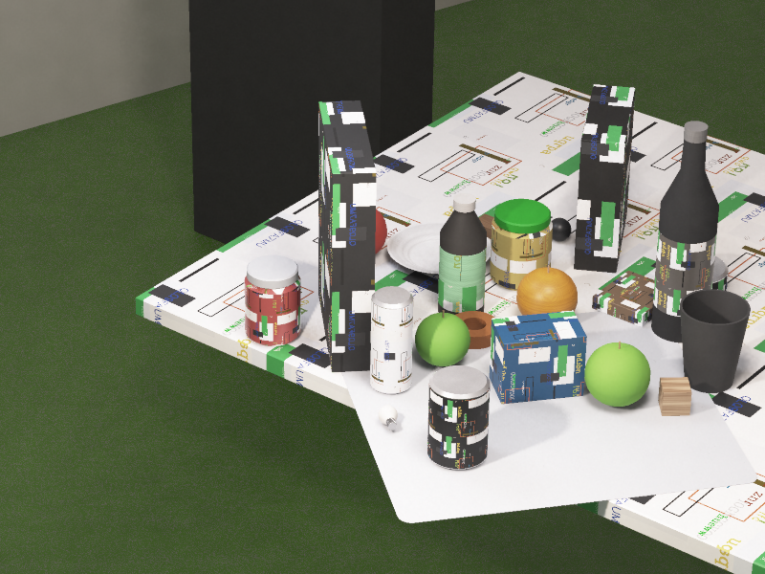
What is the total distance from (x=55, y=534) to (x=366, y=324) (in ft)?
4.410

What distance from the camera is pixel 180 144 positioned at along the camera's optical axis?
592.2 cm

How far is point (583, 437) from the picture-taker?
3408mm

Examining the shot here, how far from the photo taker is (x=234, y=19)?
526.9 cm

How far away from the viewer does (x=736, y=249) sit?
3827 millimetres

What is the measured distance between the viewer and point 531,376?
345.8cm

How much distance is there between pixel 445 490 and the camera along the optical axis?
3304 mm

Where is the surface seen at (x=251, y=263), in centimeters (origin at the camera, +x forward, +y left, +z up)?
(356.7, 17.2, 3.1)

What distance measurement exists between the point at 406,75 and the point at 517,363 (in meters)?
1.791

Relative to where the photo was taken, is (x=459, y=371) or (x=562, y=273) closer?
(x=459, y=371)

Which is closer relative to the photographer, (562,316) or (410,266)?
(562,316)

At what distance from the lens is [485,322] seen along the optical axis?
11.842 feet

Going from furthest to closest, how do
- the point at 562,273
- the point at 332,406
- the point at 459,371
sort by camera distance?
the point at 332,406
the point at 562,273
the point at 459,371

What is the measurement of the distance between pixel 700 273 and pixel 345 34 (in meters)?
1.682

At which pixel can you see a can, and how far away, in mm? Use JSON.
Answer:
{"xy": [458, 417], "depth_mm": 3298}

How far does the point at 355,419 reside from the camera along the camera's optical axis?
4995 millimetres

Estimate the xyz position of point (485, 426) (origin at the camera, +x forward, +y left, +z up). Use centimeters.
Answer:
(332.6, -12.5, -16.9)

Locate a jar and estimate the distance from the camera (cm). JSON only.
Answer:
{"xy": [519, 241], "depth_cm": 367.3}

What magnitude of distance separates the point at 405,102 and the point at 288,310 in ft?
5.516
